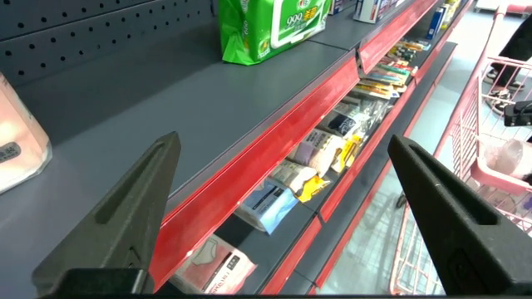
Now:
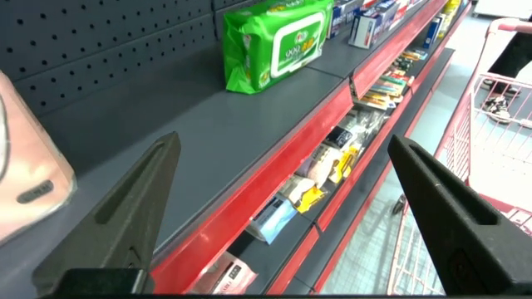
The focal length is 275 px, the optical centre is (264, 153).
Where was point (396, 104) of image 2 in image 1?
[400, 94]
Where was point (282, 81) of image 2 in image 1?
[282, 53]
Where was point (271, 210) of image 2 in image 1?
[271, 199]
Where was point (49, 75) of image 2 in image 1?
[27, 40]
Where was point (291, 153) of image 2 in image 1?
[293, 124]
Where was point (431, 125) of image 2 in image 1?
[434, 119]
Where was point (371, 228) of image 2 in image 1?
[374, 221]
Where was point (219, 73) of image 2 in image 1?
[214, 44]
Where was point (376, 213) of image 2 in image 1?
[379, 207]
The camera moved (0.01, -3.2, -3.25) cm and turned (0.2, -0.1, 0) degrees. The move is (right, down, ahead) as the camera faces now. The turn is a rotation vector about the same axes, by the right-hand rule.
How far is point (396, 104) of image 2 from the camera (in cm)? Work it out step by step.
In image 1: (400, 94)
Lens distortion: small
With the camera's turn undone = (400, 94) rotated by (-0.2, 0.1, 0) degrees = (400, 95)
Disparity in y = 95 - 104 = -9 px, too small to triangulate
Depth by eye ≈ 111.2 cm
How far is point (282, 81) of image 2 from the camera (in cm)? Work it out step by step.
In image 1: (282, 53)
Lens distortion: small
With the camera's turn undone = (282, 53) rotated by (-0.2, 0.1, 0) degrees = (282, 54)
Disparity in y = 54 - 81 = -27 px
Pixels from centre = 54 - 153 = -99 px
Depth = (focal length × move down - pixels from centre × move ahead) / disparity = (275 × (-3.2) - (-99) × (-3.25)) / (-27) = (-880 - 321.75) / (-27) = -1201.75 / (-27) = 44.5 cm
